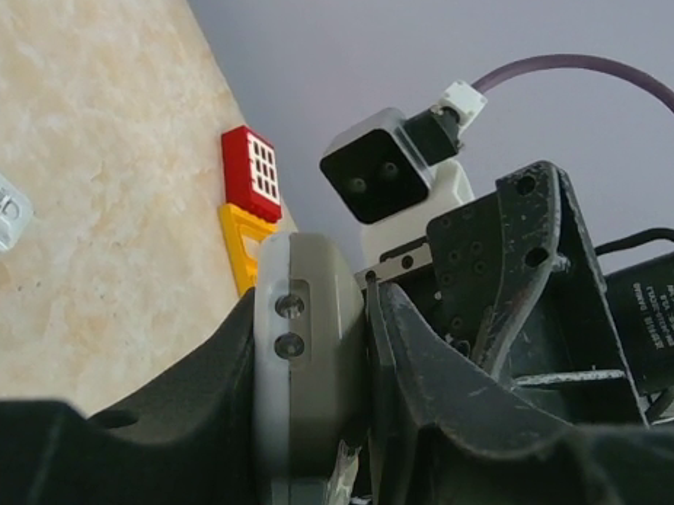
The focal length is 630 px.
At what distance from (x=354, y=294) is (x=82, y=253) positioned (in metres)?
0.401

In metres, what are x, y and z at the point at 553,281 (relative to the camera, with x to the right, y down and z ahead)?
(0.074, 0.010, 0.218)

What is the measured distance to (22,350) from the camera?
0.405 m

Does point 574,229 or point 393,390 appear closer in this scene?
point 393,390

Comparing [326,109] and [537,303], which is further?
[326,109]

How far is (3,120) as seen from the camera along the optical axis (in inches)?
17.30

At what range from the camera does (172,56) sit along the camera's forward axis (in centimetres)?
66.6

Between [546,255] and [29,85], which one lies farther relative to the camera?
[29,85]

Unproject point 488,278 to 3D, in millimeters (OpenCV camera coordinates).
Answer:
(57, 10, 241)

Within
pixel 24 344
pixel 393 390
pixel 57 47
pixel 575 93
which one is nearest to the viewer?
pixel 393 390

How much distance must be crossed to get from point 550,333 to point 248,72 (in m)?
0.677

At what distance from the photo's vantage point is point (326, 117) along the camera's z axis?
80.6 centimetres

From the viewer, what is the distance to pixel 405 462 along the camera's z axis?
91mm

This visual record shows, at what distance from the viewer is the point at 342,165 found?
0.284 m

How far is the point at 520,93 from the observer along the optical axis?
73.6 centimetres

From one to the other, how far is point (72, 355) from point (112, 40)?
30.9 cm

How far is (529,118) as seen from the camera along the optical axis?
0.744 metres

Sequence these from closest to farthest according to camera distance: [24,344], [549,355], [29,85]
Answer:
[549,355] → [24,344] → [29,85]

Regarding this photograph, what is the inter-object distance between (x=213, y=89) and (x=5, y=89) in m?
0.307

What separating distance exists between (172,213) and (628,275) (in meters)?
0.425

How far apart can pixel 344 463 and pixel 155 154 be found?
52.8 cm

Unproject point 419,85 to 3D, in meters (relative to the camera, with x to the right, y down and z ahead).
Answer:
(0.101, -0.205, 0.760)

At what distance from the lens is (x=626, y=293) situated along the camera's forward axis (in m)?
0.275
